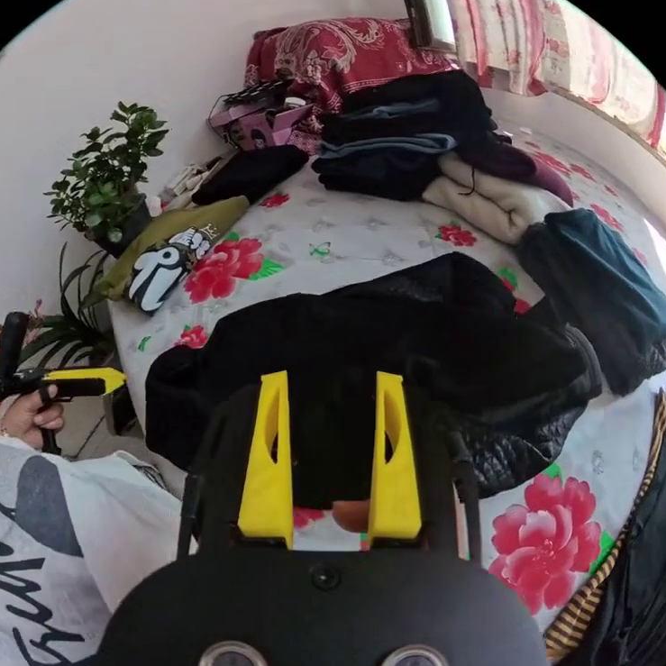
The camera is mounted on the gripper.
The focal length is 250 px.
The photo places the spot at column 436, row 224 at a depth of 49 cm.
The nearer to the camera, of the spot at column 332, row 211 and the spot at column 138, row 366, is the spot at column 138, row 366.
The direct distance between the spot at column 166, row 266 and the spot at column 436, row 224 works out to 57 cm.
The distance of the spot at column 468, row 206 from the spot at column 332, row 211 is about 30 cm.
The spot at column 166, row 266 sits 46 cm from the camera.
